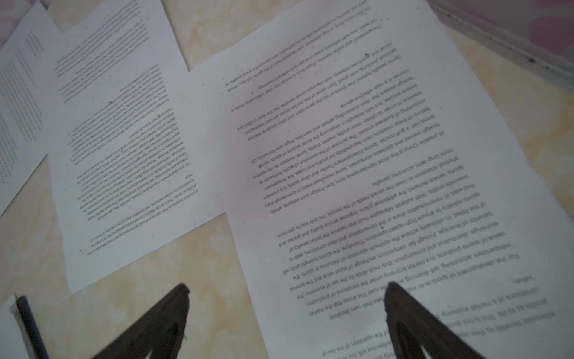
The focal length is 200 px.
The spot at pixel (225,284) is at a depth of 17.0 cm.
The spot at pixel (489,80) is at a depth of 14.0 cm.
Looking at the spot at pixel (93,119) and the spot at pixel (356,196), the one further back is the spot at pixel (93,119).
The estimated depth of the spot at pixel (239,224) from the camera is 17.3 cm.
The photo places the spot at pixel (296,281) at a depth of 15.5 cm.
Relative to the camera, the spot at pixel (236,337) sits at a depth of 16.2 cm.
